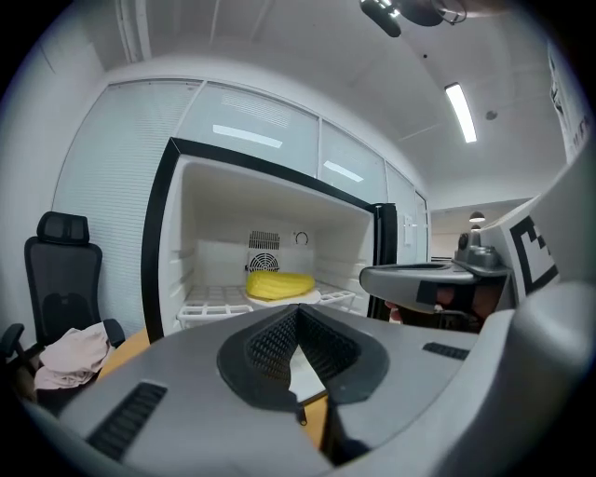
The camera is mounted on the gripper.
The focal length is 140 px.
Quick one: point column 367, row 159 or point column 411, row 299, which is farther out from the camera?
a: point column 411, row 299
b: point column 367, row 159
b
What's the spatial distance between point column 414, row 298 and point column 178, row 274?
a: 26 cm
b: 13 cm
a
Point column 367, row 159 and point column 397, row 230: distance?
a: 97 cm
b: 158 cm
b
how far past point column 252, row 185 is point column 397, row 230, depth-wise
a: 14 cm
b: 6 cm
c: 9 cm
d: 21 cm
c
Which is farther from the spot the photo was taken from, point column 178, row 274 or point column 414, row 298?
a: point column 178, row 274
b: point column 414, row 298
a
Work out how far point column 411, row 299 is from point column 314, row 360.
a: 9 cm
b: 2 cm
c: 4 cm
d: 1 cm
a
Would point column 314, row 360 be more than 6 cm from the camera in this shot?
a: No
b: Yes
b
